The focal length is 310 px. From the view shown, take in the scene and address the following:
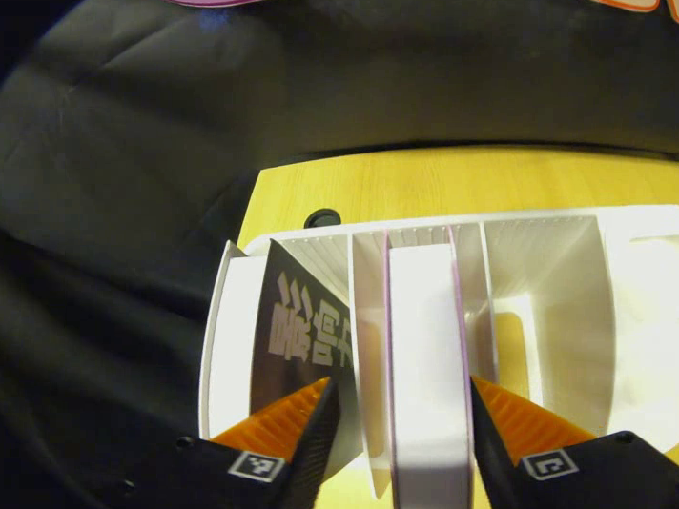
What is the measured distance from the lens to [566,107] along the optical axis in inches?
9.44

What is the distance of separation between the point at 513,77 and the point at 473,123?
3.60 inches

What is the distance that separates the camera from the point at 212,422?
108 mm

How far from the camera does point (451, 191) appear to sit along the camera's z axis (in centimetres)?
35.9

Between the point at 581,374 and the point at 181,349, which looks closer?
the point at 581,374

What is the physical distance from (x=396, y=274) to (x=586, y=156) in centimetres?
40.6

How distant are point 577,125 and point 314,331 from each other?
0.397 meters

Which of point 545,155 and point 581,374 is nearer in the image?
point 581,374

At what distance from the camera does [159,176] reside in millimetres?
418

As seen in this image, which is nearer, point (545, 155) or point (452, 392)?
point (452, 392)

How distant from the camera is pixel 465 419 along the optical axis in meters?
0.093

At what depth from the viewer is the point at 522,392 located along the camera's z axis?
24.8 centimetres

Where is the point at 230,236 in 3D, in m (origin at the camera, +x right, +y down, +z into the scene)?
(-0.202, -0.036, 0.534)

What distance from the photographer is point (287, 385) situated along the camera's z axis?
134 millimetres

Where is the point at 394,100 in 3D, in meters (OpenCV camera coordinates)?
(0.053, -0.197, 0.299)

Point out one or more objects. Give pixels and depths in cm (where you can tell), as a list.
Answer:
- black book (297, 329): 15.8 cm
- white bookshelf (648, 310)

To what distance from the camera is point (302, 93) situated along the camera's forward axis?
11.93 inches

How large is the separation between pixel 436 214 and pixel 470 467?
0.316m
